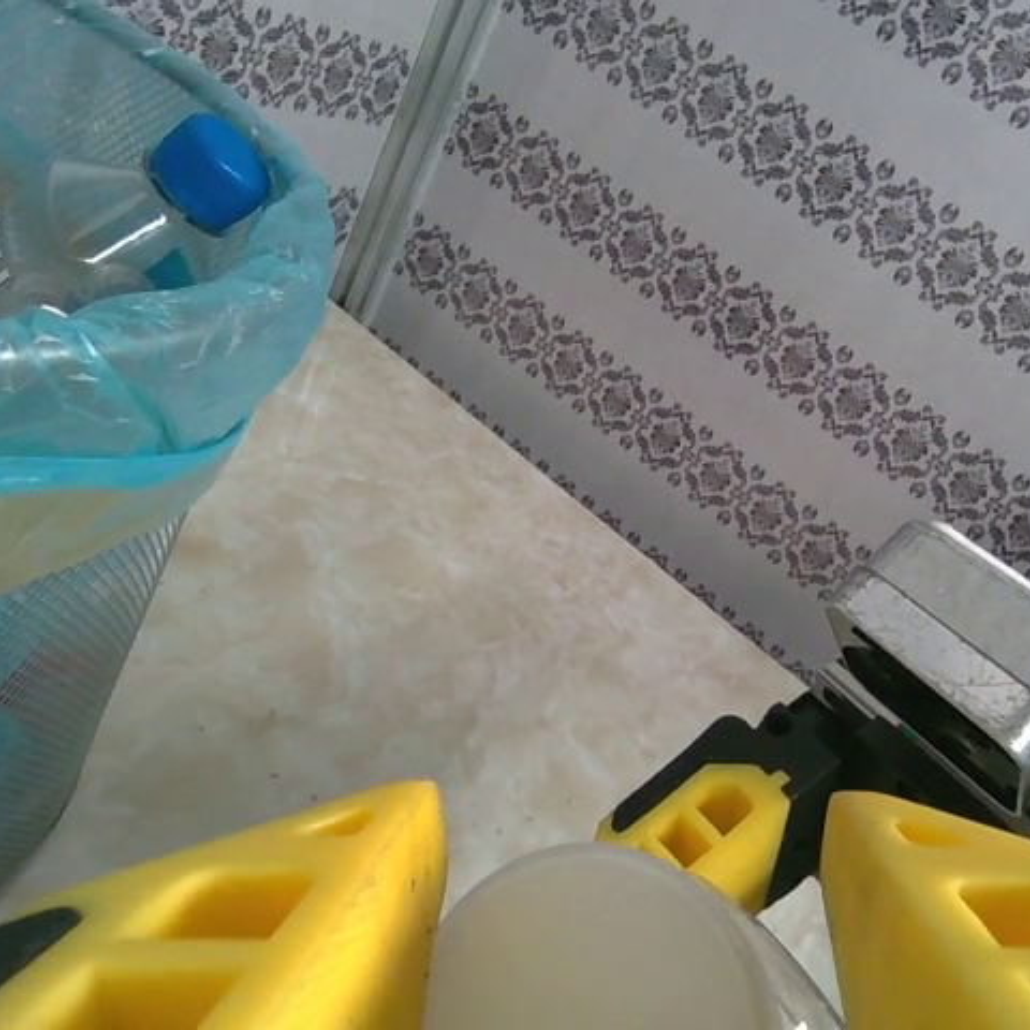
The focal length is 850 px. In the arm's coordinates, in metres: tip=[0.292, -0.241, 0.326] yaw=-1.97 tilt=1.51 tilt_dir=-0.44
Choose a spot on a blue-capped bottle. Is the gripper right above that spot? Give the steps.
Blue-capped bottle: pixel (89, 234)
Going straight down, the gripper lands: below the picture
Error right in the picture: about -0.164 m
Error up in the picture: about 0.217 m
Picture right, in the arm's axes = (cos(yaw), sin(yaw)) = (cos(-1.97), sin(-1.97)) = (-0.389, -0.921)
Picture up, in the arm's axes = (-sin(yaw), cos(yaw)) = (0.921, -0.389)
Move = error right * picture right + error up * picture up = -0.164 * (-0.389, -0.921) + 0.217 * (0.921, -0.389) = (0.264, 0.067) m
Goal = tip + move = (0.292, -0.241) + (0.264, 0.067) = (0.556, -0.174) m
Distance to move = sqrt(0.264^2 + 0.067^2) = 0.272 m
Lined up (within 0.02 m)? 0.272 >= 0.02, so no
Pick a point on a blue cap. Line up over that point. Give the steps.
Blue cap: pixel (207, 170)
Going straight down, the gripper lands: below the picture
Error right in the picture: about -0.133 m
Error up in the picture: about 0.209 m
Picture right, in the arm's axes = (cos(yaw), sin(yaw)) = (cos(-1.97), sin(-1.97)) = (-0.389, -0.921)
Picture up, in the arm's axes = (-sin(yaw), cos(yaw)) = (0.921, -0.389)
Move = error right * picture right + error up * picture up = -0.133 * (-0.389, -0.921) + 0.209 * (0.921, -0.389) = (0.244, 0.041) m
Goal = tip + move = (0.292, -0.241) + (0.244, 0.041) = (0.536, -0.200) m
Distance to move = sqrt(0.244^2 + 0.041^2) = 0.247 m
Lined up before moving (within 0.02 m)? 0.247 >= 0.02, so no
